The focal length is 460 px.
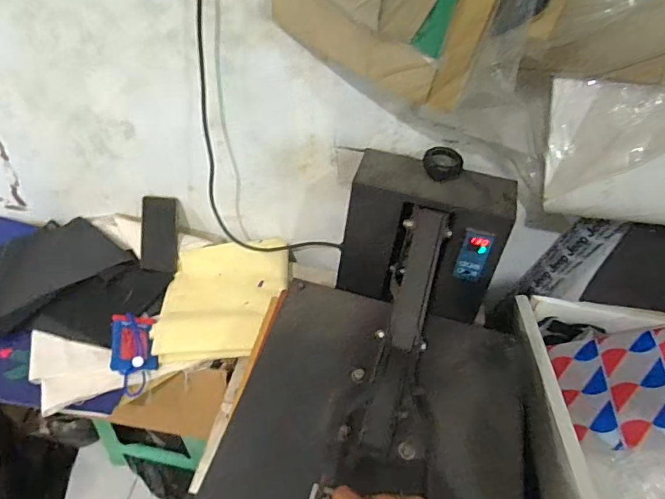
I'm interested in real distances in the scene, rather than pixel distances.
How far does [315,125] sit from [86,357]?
22.88 inches

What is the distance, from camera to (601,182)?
595 millimetres

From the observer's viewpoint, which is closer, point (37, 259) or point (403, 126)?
point (403, 126)

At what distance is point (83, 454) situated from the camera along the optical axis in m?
1.271

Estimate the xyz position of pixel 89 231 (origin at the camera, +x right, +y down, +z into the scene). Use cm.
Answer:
(-55.6, -4.2, 104.8)

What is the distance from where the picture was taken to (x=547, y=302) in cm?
86.9

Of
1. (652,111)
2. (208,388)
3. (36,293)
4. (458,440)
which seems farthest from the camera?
(36,293)

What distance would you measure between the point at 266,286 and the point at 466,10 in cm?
61.2

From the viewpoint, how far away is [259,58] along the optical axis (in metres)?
0.720

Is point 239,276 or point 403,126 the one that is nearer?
point 403,126

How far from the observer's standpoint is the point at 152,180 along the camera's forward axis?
948 mm

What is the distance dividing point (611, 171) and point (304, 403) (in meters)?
0.496

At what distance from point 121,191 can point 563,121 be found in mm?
850

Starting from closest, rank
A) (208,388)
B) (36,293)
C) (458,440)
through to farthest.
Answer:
(458,440)
(208,388)
(36,293)

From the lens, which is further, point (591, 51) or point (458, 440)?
point (458, 440)

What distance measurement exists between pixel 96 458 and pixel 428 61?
1327 millimetres

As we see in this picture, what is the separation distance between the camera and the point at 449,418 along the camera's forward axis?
2.010ft

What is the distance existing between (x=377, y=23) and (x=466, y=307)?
19.20 inches

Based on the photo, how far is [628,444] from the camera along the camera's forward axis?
0.682m

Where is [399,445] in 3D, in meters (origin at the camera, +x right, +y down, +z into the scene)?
(0.086, 0.250, 0.586)

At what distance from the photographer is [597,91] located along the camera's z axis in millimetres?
546

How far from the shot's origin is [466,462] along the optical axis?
0.587 m

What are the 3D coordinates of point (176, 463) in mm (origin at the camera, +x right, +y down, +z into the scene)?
(-404, 556, 1190)
